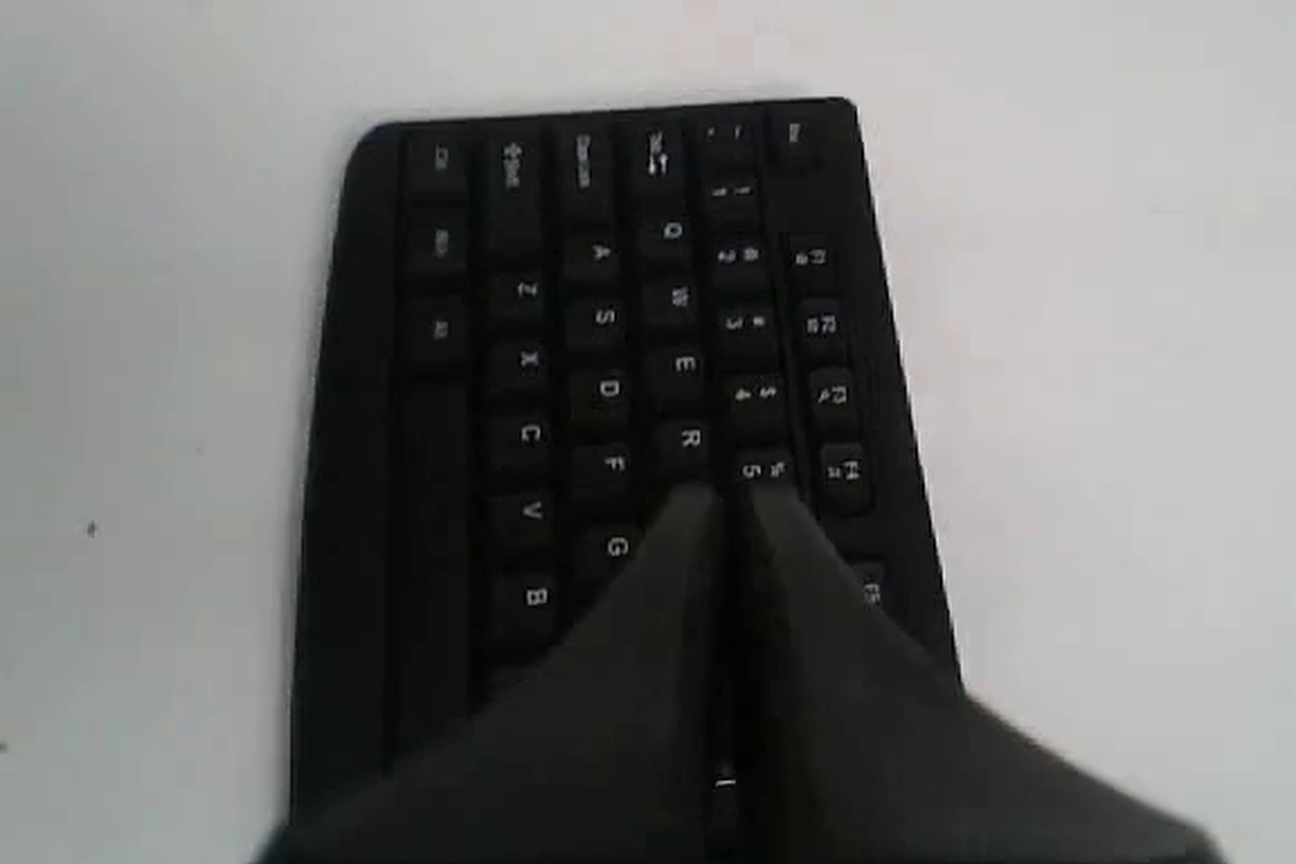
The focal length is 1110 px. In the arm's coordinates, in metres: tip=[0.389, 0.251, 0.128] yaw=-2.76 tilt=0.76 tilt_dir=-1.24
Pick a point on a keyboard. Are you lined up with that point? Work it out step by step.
Keyboard: at (595, 311)
Going straight down, the gripper lands at: (671, 711)
Offset right in the picture ≈ -0.022 m
Offset up in the picture ≈ 0.093 m
Picture right, in the arm's axes = (cos(yaw), sin(yaw)) = (cos(-2.76), sin(-2.76)) = (-0.928, -0.372)
Picture up, in the arm's axes = (-sin(yaw), cos(yaw)) = (0.372, -0.928)
Move = offset right * picture right + offset up * picture up = -0.022 * (-0.928, -0.372) + 0.093 * (0.372, -0.928) = (0.055, -0.078) m
New position = tip + move = (0.389, 0.251) + (0.055, -0.078) = (0.444, 0.173) m
Length of the move = sqrt(0.055^2 + (-0.078)^2) = 0.095 m
Lined up (within 0.02 m)? 0.095 >= 0.02, so no
